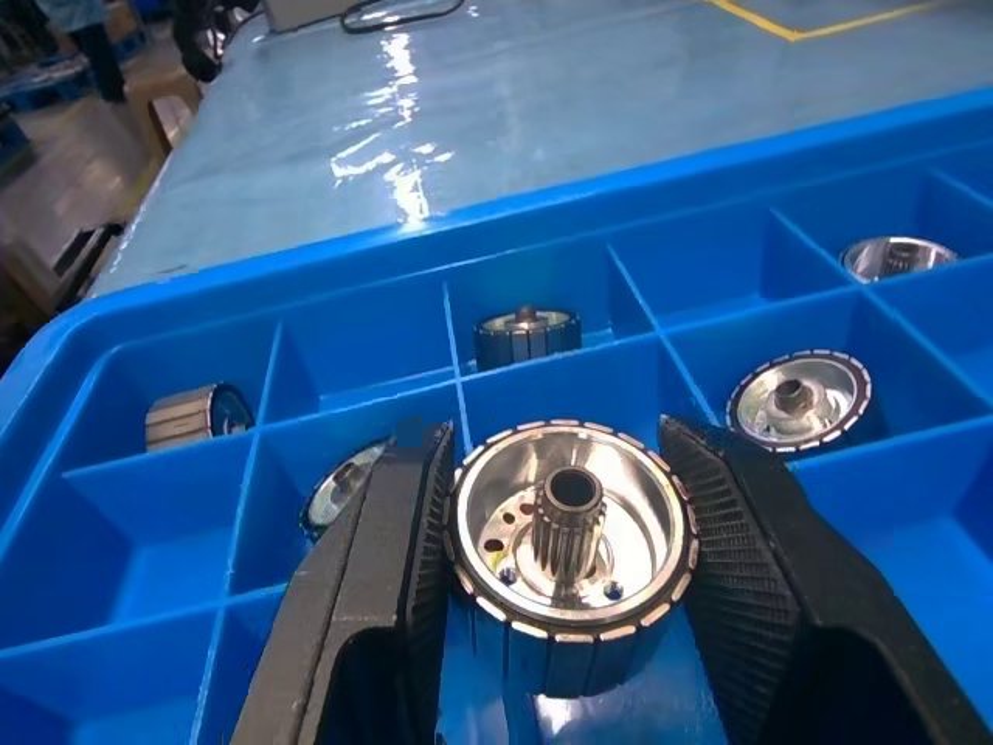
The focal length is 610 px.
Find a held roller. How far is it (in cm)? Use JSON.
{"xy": [568, 528], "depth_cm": 7.7}
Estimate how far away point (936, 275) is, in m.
0.161
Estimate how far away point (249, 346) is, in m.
0.196
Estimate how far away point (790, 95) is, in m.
0.371
